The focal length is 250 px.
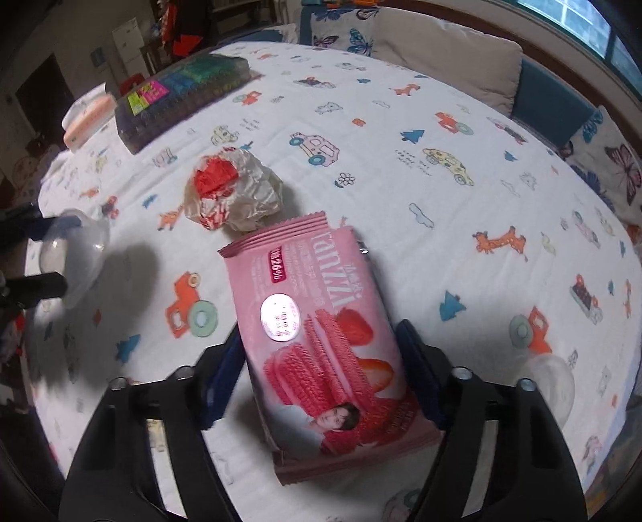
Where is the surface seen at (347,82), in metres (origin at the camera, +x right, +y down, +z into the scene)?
(0.031, -0.223, 0.254)

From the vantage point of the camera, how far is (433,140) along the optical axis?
19.0cm

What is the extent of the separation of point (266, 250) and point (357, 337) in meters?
0.057

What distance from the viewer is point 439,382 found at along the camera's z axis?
0.069m

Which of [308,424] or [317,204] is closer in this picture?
[308,424]

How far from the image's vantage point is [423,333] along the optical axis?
0.391 ft

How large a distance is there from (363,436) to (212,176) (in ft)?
0.469

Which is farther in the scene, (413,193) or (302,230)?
(413,193)

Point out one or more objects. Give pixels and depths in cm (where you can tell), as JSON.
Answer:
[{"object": "dome lid", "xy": [76, 257]}, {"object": "pink wafer packet", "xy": [316, 333], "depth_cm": 9.4}, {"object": "wrapper", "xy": [232, 197], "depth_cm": 11.9}]

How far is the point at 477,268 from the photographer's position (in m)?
0.133

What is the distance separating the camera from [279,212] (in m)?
0.160

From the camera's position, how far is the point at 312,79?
264mm

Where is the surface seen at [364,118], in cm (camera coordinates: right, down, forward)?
(4.0, -13.5, 20.9)

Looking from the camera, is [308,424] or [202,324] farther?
[202,324]

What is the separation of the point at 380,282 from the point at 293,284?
53 millimetres

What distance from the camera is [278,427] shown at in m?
0.081

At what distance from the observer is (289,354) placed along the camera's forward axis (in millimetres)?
92

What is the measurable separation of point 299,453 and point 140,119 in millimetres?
362
